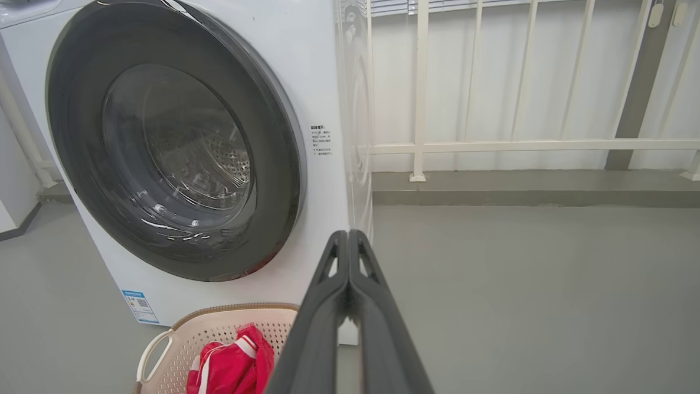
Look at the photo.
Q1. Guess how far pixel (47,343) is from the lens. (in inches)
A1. I'd say 27.3in.

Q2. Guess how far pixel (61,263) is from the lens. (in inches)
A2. I'd say 41.9in.

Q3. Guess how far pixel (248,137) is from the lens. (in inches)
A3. I'd say 17.6in.

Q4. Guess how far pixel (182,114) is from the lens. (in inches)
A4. I'd say 19.5in.

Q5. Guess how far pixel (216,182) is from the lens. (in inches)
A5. I'd say 21.7in.

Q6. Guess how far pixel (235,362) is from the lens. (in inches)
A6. I'd say 19.4in.

